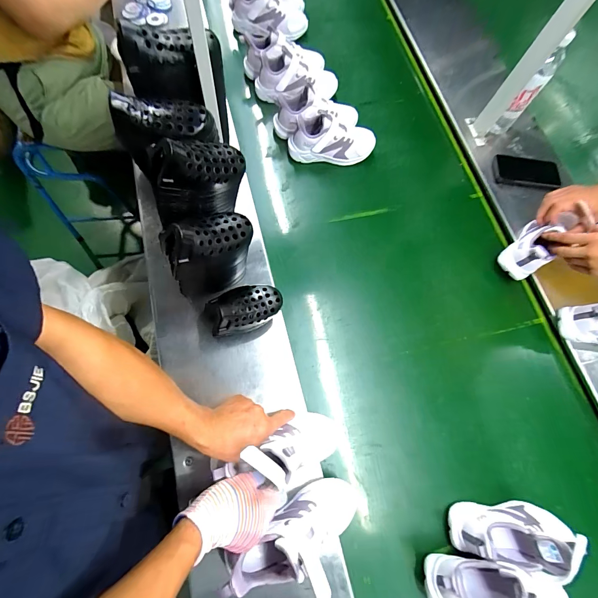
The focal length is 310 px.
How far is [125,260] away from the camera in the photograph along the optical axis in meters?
1.242

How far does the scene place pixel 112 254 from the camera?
4.691 feet

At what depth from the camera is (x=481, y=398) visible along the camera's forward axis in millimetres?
625

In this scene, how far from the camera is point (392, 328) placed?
0.650m

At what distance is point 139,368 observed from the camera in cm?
34.2

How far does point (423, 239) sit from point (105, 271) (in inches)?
45.99

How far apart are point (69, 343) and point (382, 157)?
2.482ft

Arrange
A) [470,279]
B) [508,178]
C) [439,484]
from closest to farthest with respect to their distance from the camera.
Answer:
[439,484] → [470,279] → [508,178]

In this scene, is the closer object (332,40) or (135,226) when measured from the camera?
(332,40)

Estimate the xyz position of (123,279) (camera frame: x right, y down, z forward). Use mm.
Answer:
(-660, -73, 1179)

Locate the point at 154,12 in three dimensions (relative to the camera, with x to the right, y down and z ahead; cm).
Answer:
(-40.4, -80.0, 87.5)

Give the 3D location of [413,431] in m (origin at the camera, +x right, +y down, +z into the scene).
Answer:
(0.215, 0.250, 0.593)

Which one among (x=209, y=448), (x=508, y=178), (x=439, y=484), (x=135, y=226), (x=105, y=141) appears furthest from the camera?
(x=135, y=226)

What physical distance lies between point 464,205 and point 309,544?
30.11 inches

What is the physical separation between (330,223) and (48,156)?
989mm

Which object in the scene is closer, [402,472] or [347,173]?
[402,472]

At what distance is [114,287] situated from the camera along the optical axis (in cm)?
106.7

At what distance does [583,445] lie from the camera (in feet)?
2.034

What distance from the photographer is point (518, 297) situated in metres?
0.700

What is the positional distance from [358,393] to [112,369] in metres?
0.438

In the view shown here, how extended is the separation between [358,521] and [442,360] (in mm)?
336

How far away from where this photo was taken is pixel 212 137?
517mm

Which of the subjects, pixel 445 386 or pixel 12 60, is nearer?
pixel 445 386
